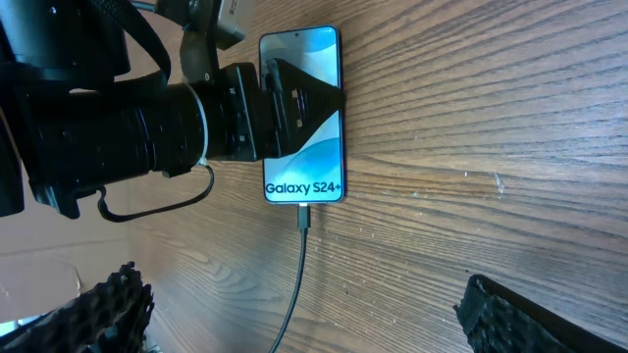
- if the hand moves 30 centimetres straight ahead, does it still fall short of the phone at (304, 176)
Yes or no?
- No.
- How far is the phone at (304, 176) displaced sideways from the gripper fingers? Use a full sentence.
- Lining my fingers up with the phone at (304, 176) takes a sideways move of 0.7 centimetres left.
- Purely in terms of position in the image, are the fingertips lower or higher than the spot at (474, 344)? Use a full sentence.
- In the image, the fingertips appear higher than the spot at (474, 344).
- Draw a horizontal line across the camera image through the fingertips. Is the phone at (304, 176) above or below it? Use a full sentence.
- In the camera image, the phone at (304, 176) is above the fingertips.
